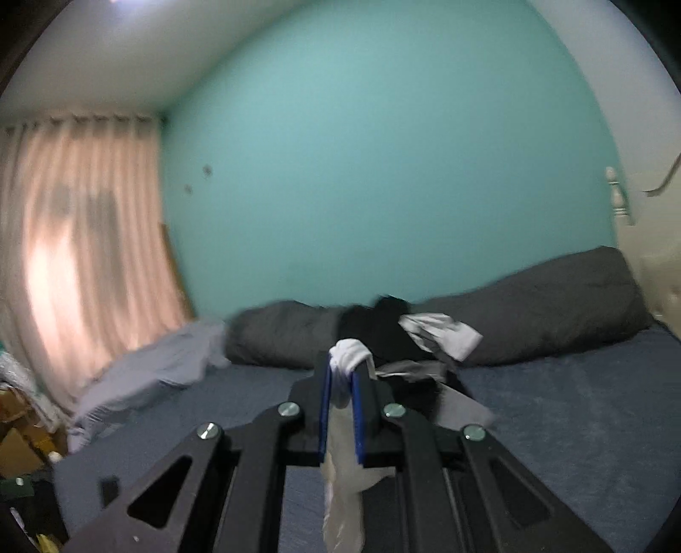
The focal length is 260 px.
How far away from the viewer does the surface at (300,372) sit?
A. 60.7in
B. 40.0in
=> B
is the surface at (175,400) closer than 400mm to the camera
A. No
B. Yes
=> A
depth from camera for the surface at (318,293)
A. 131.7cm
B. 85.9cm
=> A
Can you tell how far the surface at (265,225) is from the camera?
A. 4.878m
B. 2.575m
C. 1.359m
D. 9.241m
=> C
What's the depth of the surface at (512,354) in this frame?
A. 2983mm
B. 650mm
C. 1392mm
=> B
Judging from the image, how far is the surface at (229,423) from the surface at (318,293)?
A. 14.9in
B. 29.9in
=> B
